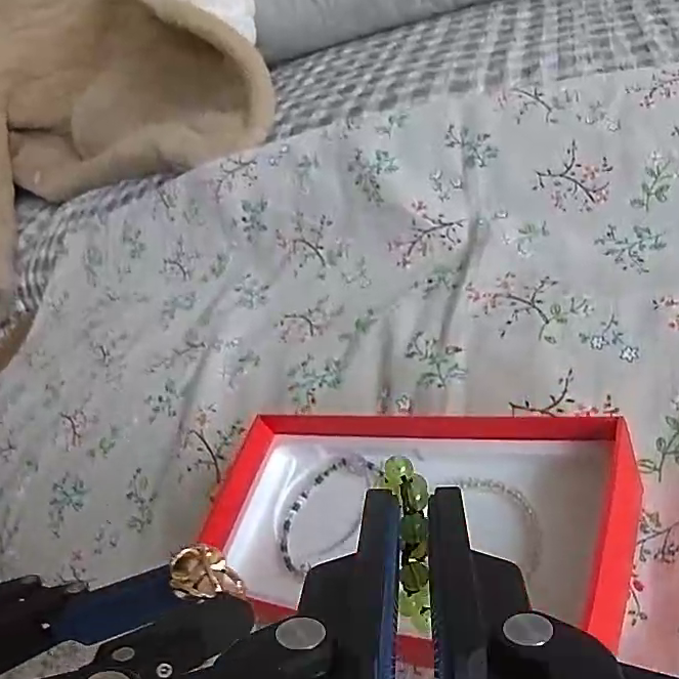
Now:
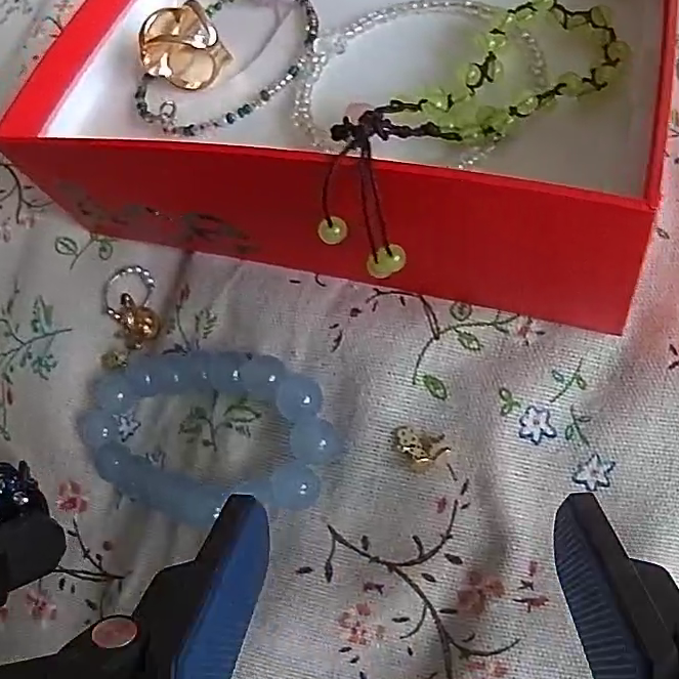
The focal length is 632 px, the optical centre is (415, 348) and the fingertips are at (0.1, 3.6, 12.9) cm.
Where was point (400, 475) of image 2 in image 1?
out of view
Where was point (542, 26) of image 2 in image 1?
[539, 499]
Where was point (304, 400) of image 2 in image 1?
out of view
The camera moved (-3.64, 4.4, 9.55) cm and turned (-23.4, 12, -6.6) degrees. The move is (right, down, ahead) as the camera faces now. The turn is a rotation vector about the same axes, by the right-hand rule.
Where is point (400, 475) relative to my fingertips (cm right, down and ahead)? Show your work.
Same point in image 1: out of view, so can't triangulate
Estimated depth ≈ 14.9 cm
Right of the camera = (x - centre x) × depth / focal length = (400 - 415) × 14.9 / 632 = -0.4 cm
Down from the camera = (y - centre y) × depth / focal length = (475 - 348) × 14.9 / 632 = 3.0 cm
From the fingertips = (right, down, depth) - fingertips = (-0.4, 3.0, 14.9) - (0.1, 3.6, 12.9) = (-0.5, -0.6, 2.0) cm
Would closing now pinch that exact spot? no
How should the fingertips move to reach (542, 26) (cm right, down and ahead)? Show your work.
Same point in image 1: (539, 499)
Lens distortion: too large to triangulate
Estimated depth ≈ 14.1 cm
Right of the camera ≈ 3.2 cm
Down from the camera ≈ -8.1 cm
From the fingertips = (right, down, depth) - fingertips = (3.2, -8.1, 14.1) - (0.1, 3.6, 12.9) = (3.1, -11.7, 1.2) cm
Would closing now pinch that exact spot? no
